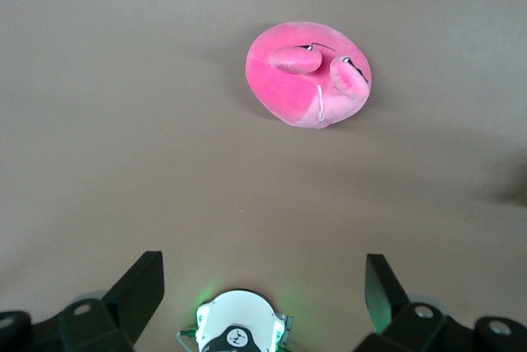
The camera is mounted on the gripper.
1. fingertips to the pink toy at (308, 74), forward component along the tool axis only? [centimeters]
28.0
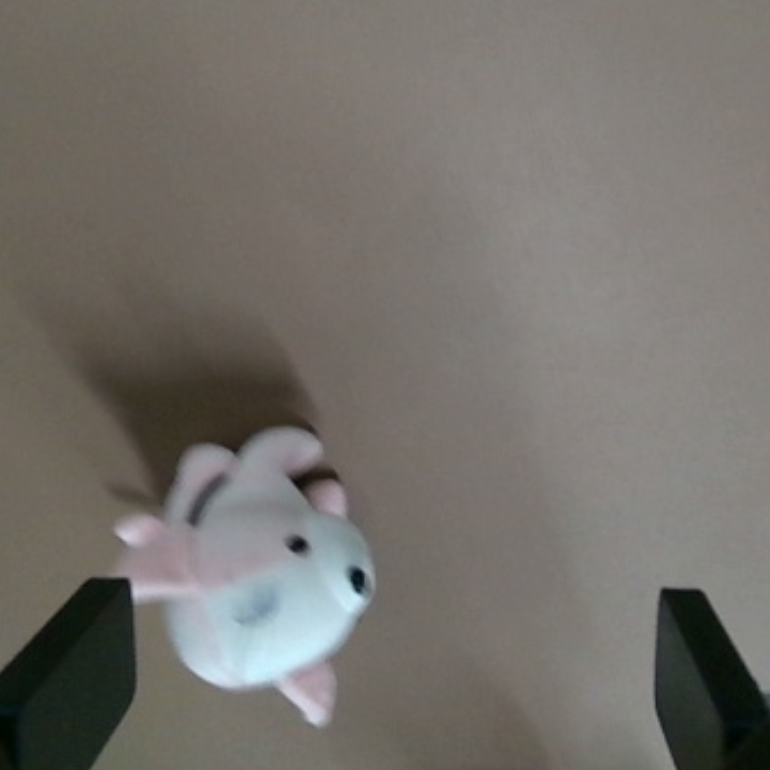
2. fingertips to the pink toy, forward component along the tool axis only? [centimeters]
27.9
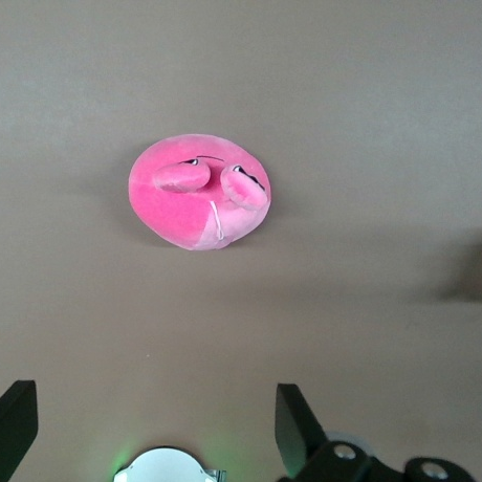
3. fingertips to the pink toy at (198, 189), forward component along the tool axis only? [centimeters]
30.9
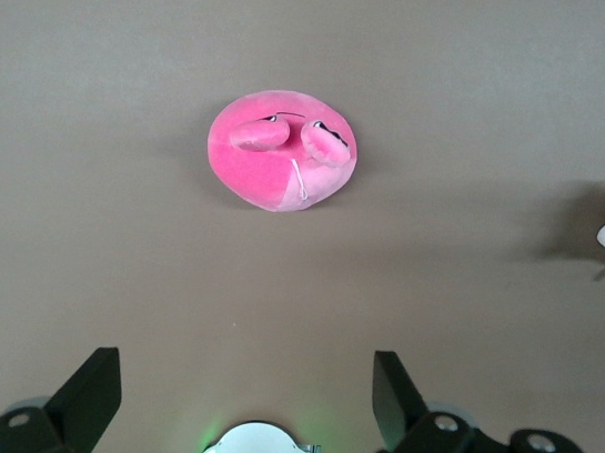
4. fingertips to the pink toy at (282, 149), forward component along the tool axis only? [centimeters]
31.6
